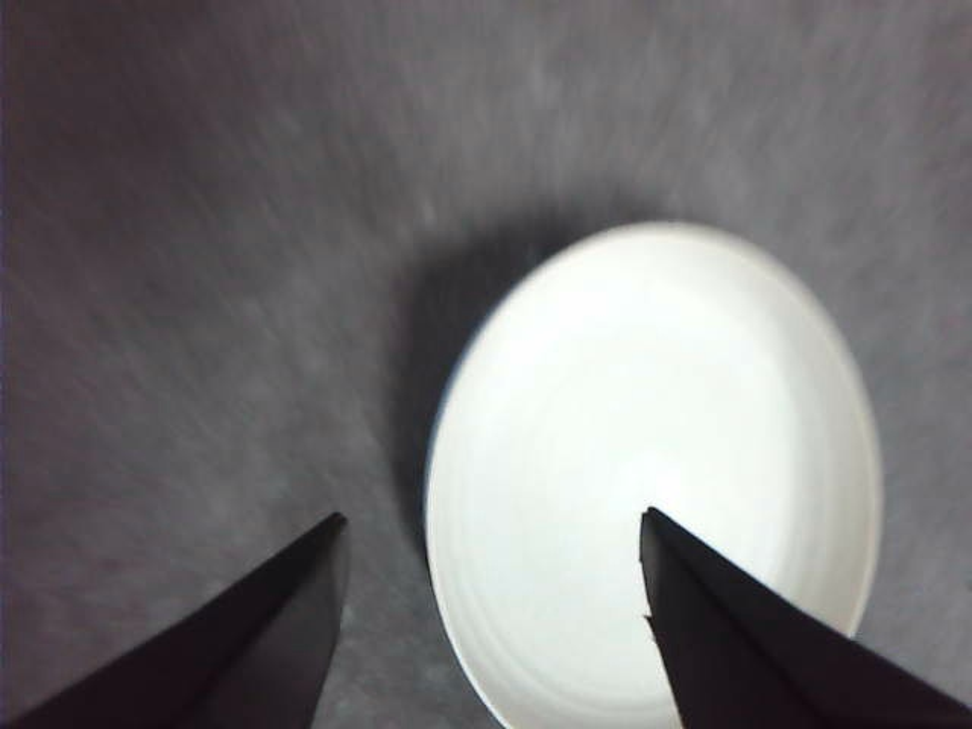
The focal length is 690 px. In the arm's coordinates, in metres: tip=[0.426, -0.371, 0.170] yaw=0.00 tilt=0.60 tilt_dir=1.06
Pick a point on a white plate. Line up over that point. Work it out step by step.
White plate: at (659, 368)
Where the gripper would land: (381, 501)
Gap right in the picture: about 0.115 m
Gap up in the picture: about 0.053 m
Picture right, in the arm's axes = (cos(yaw), sin(yaw)) = (cos(0.00), sin(0.00)) = (1.000, 0.000)
Picture up, in the arm's axes = (-sin(yaw), cos(yaw)) = (0.000, 1.000)
Move = gap right * picture right + gap up * picture up = 0.115 * (1.000, 0.000) + 0.053 * (0.000, 1.000) = (0.115, 0.053) m
Goal = tip + move = (0.426, -0.371) + (0.115, 0.053) = (0.541, -0.318) m
Length of the move = sqrt(0.115^2 + 0.053^2) = 0.127 m
Lined up to begin with (within 0.02 m)? 0.127 >= 0.02, so no
